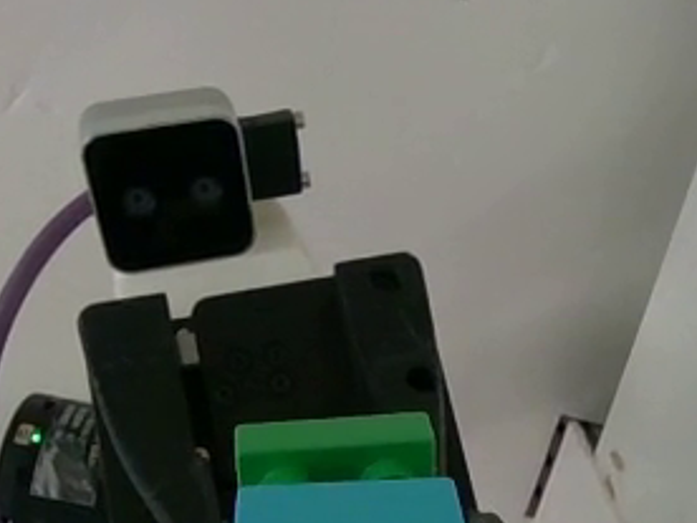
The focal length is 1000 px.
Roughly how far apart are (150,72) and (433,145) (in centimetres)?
19.3

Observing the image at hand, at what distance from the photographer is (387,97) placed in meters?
0.69

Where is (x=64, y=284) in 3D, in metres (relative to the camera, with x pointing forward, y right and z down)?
(0.715, -0.199, 0.018)

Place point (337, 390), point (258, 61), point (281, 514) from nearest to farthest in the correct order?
point (281, 514)
point (337, 390)
point (258, 61)

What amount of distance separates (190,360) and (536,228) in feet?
1.61

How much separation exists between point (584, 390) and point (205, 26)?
14.81 inches

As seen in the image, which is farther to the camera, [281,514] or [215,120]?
[215,120]

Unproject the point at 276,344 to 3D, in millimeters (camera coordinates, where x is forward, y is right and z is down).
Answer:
(264, -19, 22)

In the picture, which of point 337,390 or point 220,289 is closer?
point 337,390

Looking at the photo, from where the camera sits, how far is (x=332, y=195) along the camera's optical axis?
709mm

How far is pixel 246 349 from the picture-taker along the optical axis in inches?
10.37

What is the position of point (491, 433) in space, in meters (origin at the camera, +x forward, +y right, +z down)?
(0.764, 0.111, 0.134)

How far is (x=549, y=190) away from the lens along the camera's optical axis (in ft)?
2.33

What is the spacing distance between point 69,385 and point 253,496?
2.065 ft

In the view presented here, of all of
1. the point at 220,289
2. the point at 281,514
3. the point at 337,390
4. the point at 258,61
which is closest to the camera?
the point at 281,514

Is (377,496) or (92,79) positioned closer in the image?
(377,496)

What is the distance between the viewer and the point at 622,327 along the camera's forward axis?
2.425ft

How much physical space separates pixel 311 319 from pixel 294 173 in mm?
47

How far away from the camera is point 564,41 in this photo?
683 mm

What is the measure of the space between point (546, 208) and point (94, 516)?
0.47 m

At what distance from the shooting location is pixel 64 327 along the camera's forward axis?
0.72 metres

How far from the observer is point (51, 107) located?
0.69 metres

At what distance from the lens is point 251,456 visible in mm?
157
